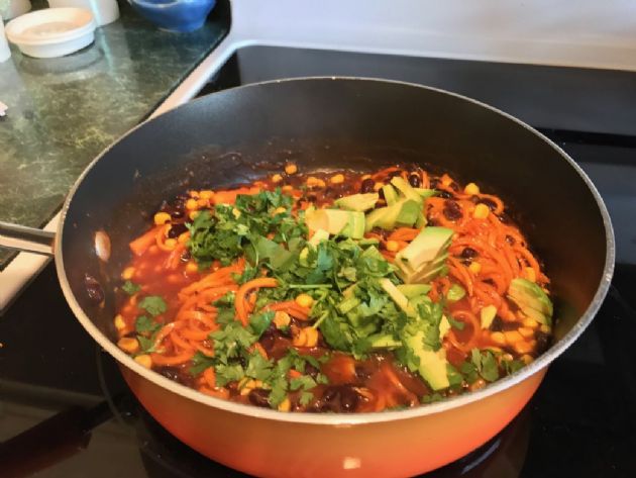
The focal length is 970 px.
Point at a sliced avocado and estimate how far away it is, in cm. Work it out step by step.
Pixel: (429, 362)
Edge pixels: (413, 336), (445, 387)
Span in pixels = √((445 − 413)² + (387 − 336)²) = 60 px
Physical span ≈ 3.5 cm
Distance = focal length × physical span / span in pixels = 970 × 3.5 / 60 = 56.6 cm
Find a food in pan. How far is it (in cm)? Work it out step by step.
Pixel: (335, 291)
Edge pixels: (123, 294), (547, 288)
Span in pixels = √((547 − 123)² + (294 − 288)²) = 424 px
Physical span ≈ 26.4 cm
Distance = focal length × physical span / span in pixels = 970 × 26.4 / 424 = 60.4 cm
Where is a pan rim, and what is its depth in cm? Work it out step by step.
Pixel: (369, 415)
Edge pixels: (71, 306), (608, 286)
Span in pixels = √((608 − 71)² + (306 − 286)²) = 537 px
Physical span ≈ 25.4 cm
Distance = focal length × physical span / span in pixels = 970 × 25.4 / 537 = 45.9 cm
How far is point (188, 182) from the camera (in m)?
0.71
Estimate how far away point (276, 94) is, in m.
0.69
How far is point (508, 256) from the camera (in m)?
0.64
